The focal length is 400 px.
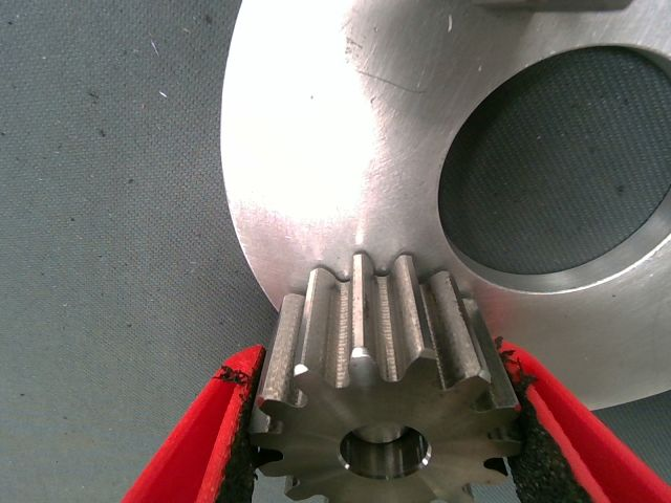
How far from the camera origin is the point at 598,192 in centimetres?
8.5

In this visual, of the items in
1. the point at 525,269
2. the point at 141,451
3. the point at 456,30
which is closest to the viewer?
the point at 456,30

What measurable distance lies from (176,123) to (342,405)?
0.064 metres

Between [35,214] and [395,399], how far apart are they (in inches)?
3.67

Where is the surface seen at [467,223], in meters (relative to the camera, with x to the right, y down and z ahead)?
(0.028, -0.005, 0.090)

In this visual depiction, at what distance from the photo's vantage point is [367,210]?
0.271 ft

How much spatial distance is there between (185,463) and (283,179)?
5.2 cm

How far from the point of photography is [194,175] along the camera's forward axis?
89 mm

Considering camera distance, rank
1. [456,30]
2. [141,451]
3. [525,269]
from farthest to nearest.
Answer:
[141,451] → [525,269] → [456,30]

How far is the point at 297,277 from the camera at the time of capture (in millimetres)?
92

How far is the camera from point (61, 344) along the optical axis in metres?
0.117

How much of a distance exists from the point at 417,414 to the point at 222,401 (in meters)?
0.035

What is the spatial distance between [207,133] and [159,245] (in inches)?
1.26

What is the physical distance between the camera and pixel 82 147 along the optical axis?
3.40 inches

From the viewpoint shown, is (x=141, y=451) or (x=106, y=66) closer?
(x=106, y=66)

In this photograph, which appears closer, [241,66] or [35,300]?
[241,66]

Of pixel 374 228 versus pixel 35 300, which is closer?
pixel 374 228

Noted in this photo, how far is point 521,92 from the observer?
2.96 inches

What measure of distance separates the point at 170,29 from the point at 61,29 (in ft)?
0.069

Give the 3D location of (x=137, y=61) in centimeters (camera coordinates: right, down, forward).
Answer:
(-3.9, -3.6, 7.7)

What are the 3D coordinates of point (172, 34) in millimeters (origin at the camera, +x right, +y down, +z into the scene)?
(-32, -39, 74)

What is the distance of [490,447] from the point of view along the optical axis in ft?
0.247

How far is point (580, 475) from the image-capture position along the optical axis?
0.061 meters
